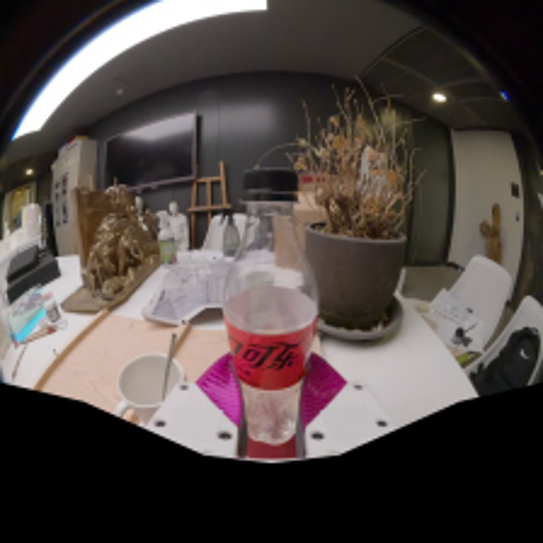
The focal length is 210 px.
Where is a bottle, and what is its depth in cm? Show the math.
Position in the image: (270, 306)
Endpoints: (224, 312), (316, 312)
Size in the image = 316 - 224 = 92 px
True size ~ 4.3 cm
Depth = focal length * true size / size in the image = 210 * 4.3 / 92 = 9.8 cm
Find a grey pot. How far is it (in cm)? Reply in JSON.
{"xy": [357, 279], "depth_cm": 34.7}
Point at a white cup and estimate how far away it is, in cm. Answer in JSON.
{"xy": [139, 386], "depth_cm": 20.2}
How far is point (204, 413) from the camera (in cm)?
7.2
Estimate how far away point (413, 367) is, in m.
0.292
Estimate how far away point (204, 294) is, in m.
0.555
